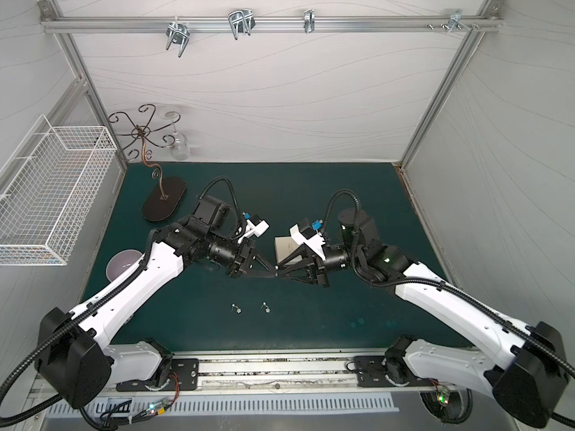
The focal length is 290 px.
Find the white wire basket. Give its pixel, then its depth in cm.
(32, 212), 69.2 cm
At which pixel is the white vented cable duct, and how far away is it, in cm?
(102, 406), 70.9 cm
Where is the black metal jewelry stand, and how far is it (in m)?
(157, 208), 1.073 m
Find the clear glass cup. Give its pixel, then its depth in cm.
(179, 147), 104.1 cm
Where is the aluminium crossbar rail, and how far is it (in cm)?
(48, 24), 78.3 cm
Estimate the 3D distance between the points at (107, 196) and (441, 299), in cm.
111.1
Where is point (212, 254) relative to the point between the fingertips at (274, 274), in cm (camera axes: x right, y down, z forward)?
-13.5, -5.1, -2.8
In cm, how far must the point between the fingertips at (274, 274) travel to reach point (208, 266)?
15.0
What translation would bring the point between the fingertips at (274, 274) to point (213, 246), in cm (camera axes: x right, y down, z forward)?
-13.1, -6.8, -3.0
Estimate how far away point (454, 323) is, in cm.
47.8
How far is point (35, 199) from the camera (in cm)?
71.1
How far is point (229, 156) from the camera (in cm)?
122.9
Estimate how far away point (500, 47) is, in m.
0.807
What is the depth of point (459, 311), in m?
0.466
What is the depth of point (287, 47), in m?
0.907
